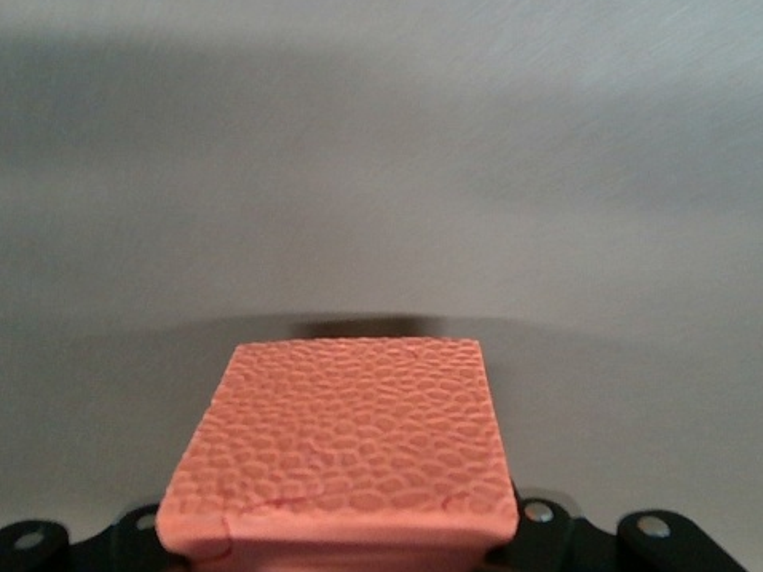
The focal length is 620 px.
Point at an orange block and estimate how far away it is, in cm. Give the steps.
Location: (340, 478)
Edges: (176, 471), (508, 471)
Size in pixels = 508 − 176 = 332 px
Real size ≈ 5.7 cm
Depth = focal length × real size ÷ size in pixels = 620 × 5.7 ÷ 332 = 10.6 cm
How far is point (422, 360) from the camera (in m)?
0.140
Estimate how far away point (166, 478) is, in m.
0.184
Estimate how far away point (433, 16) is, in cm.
15.3
